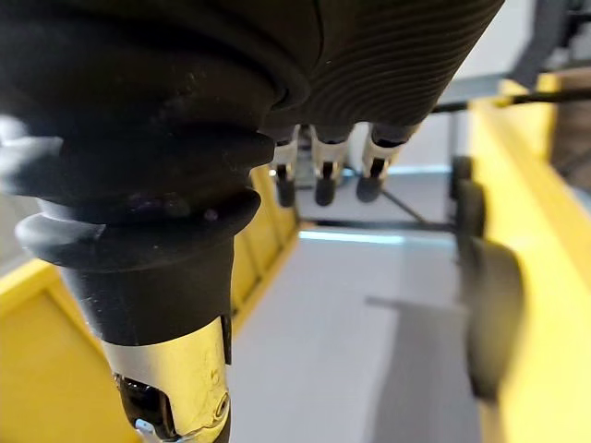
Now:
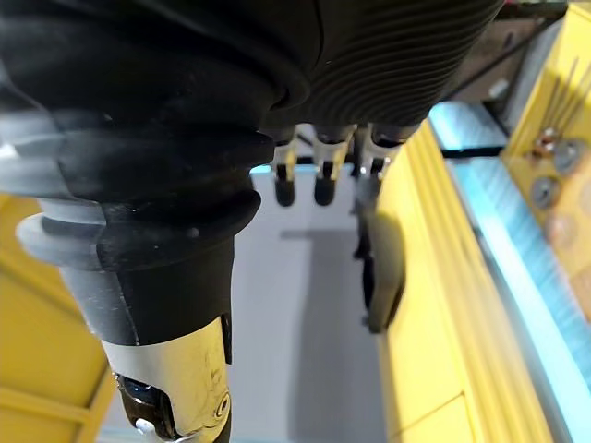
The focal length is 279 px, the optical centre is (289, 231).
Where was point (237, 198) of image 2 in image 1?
on the gripper
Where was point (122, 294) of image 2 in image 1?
on the gripper
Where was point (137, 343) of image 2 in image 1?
on the gripper
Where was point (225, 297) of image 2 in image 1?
on the gripper
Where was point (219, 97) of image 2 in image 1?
on the gripper
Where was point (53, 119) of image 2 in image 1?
on the gripper
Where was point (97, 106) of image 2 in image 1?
on the gripper
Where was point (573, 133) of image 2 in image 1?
out of view
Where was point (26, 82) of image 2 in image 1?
on the gripper
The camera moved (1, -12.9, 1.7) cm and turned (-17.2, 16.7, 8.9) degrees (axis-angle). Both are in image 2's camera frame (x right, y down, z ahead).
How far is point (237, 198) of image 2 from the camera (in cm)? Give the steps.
Same point in image 1: it moves with the camera, so can't triangulate
Depth by eye ≈ 6.8 cm
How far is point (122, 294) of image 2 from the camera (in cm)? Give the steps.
Same point in image 1: it moves with the camera, so can't triangulate
Depth by eye ≈ 6.1 cm
